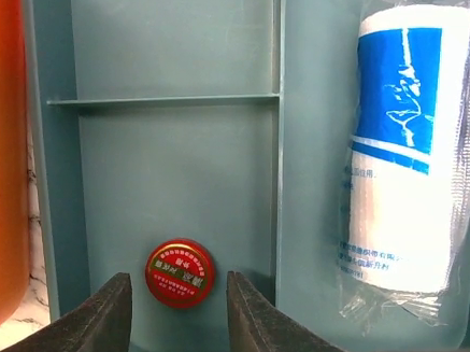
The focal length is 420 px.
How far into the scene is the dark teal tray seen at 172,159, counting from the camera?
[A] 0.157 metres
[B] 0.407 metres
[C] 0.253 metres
[A]
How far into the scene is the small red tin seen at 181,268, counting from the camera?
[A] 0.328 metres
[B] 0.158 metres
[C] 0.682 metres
[B]
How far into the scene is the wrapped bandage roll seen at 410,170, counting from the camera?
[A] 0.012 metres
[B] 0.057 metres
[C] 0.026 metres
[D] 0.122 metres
[D]
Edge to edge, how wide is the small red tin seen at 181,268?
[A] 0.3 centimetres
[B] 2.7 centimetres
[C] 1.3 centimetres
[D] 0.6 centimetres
[B]
